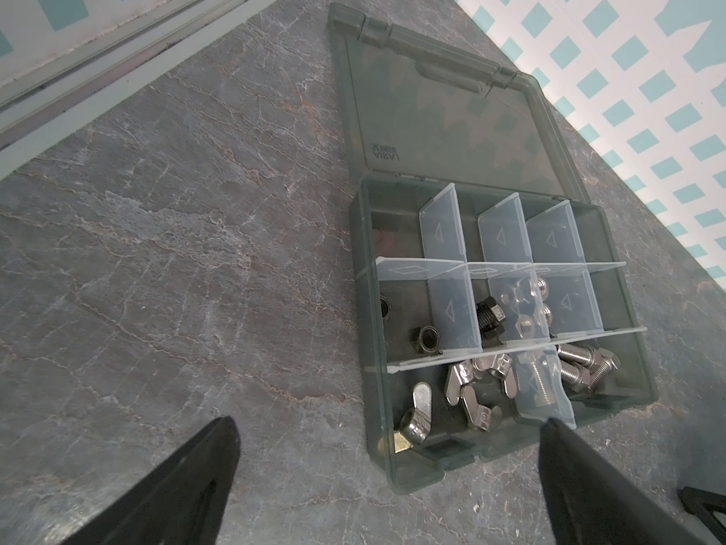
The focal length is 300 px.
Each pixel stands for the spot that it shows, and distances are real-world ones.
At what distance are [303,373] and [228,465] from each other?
0.403ft

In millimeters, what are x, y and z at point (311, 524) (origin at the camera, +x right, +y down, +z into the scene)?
(-32, 151, 204)

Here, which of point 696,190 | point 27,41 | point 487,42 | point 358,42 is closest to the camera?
point 27,41

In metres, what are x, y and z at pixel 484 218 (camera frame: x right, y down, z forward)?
(0.127, -0.052, 0.306)

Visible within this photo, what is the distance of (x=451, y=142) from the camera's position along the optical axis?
1.090 feet

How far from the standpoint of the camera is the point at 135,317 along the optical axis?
19.8 centimetres

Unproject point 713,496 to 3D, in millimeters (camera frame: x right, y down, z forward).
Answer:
(375, 224, 305)

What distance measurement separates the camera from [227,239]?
228mm

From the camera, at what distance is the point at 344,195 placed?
10.66 inches

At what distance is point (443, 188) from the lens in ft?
0.819

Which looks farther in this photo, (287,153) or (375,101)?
(375,101)

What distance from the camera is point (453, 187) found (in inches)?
9.44

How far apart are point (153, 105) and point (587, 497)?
30.9 cm

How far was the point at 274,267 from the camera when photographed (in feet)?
0.768

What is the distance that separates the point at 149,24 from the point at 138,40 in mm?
49

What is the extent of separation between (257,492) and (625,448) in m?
0.376

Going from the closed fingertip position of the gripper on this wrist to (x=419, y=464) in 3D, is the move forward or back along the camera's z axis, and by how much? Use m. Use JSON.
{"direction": "forward", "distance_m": 0.105}

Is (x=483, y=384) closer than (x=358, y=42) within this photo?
Yes

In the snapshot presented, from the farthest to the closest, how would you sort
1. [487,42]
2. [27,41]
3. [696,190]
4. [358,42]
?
[696,190] → [487,42] → [358,42] → [27,41]

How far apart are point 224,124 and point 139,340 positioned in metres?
0.159

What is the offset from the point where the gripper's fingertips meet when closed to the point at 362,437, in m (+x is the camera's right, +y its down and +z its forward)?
(-0.006, 0.065, 0.132)

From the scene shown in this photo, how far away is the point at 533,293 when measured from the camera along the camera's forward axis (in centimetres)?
25.2

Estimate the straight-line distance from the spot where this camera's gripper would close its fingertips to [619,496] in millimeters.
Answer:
59

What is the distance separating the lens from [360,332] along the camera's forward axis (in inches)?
9.40

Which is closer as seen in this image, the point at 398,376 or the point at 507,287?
the point at 398,376

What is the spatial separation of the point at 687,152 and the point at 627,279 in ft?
0.715

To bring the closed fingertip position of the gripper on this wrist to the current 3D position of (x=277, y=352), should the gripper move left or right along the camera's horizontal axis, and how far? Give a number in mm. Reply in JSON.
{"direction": "left", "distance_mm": 65}
